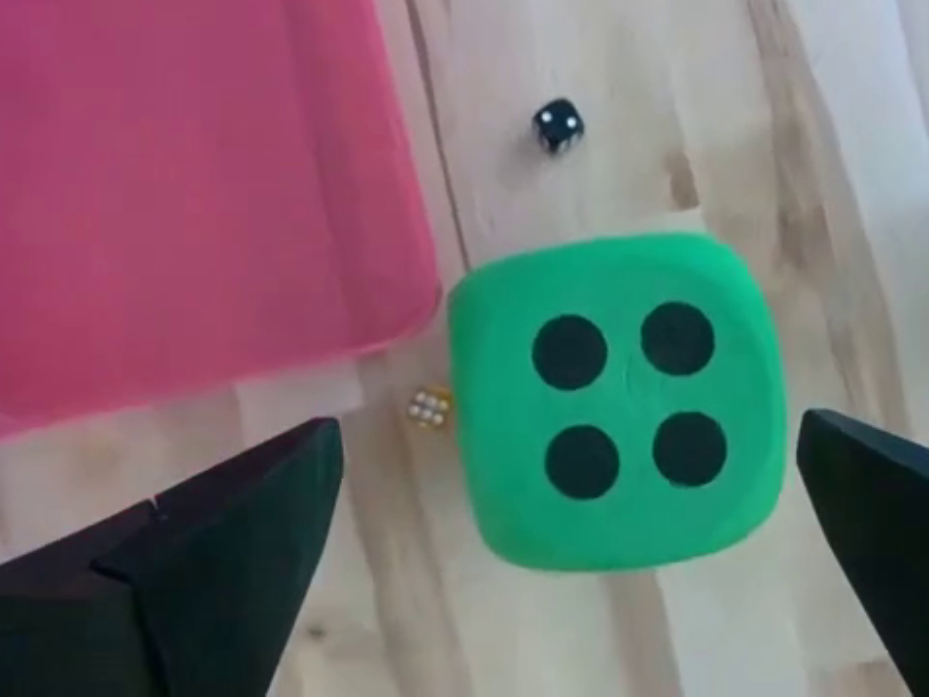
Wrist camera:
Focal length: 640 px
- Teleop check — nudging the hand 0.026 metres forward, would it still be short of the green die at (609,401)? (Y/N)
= Y.
